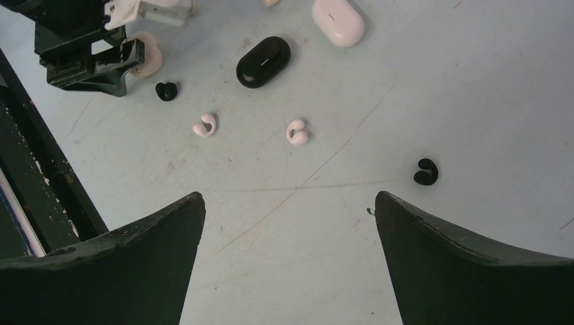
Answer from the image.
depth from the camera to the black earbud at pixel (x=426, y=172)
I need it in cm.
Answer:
around 28.4 cm
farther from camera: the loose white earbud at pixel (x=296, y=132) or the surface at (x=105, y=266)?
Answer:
the loose white earbud at pixel (x=296, y=132)
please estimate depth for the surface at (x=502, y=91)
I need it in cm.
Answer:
around 29.1 cm
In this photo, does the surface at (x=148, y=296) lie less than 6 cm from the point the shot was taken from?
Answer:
no
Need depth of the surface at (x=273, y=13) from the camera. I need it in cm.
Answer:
around 34.5 cm
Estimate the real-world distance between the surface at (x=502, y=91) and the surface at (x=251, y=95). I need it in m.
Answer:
around 0.263 m
